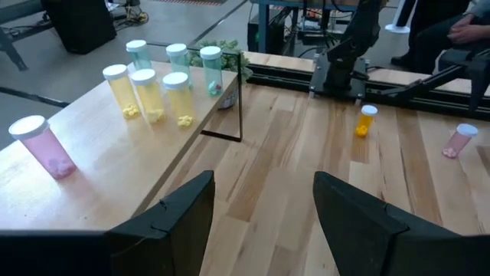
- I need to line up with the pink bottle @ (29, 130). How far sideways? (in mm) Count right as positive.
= -194
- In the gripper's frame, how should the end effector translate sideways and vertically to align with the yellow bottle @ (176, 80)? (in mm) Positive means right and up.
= (-86, 25)
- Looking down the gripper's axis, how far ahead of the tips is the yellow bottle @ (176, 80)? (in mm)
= 173
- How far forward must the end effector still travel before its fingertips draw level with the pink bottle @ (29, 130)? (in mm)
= 100
